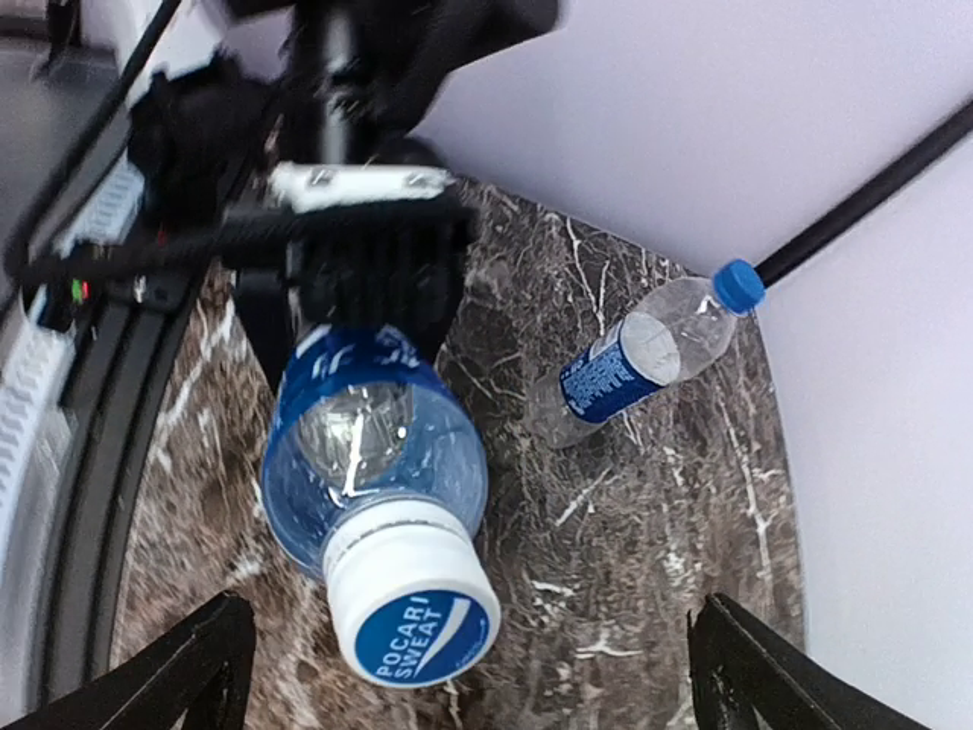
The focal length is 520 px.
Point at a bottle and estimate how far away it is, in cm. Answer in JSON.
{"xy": [677, 330], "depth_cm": 30.4}
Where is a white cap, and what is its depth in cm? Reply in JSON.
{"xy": [414, 604], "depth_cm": 7.8}
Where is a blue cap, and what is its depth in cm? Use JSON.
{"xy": [738, 285], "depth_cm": 26.6}
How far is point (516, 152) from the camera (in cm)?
58.3
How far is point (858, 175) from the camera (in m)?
0.548
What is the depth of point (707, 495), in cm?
50.9
